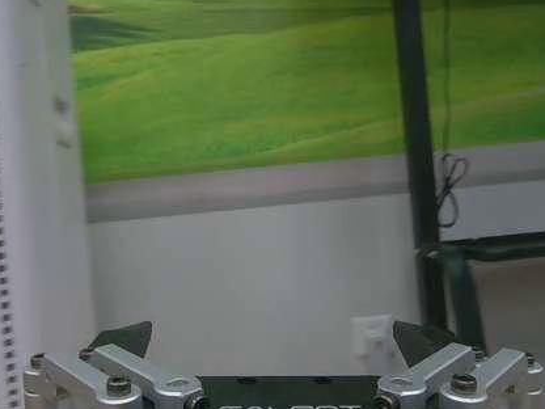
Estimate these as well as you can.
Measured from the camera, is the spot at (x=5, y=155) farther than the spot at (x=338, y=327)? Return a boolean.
False
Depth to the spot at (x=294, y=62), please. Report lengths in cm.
Close to 111.9 cm.
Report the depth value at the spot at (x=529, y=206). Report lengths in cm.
Around 115.4 cm.
